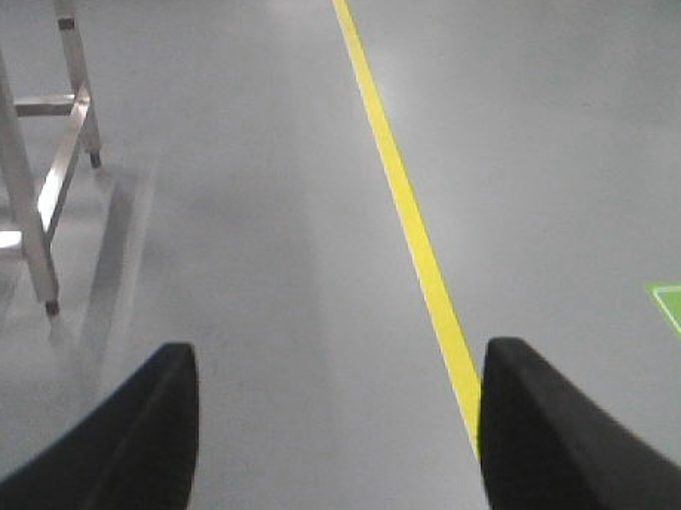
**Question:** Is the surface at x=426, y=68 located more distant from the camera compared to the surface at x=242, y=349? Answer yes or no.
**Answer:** yes

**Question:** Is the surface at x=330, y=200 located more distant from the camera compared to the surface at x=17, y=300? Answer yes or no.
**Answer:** yes

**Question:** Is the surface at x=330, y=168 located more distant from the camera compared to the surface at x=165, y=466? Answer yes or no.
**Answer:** yes

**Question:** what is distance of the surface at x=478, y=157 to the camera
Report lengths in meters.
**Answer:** Somewhere near 2.08 m.

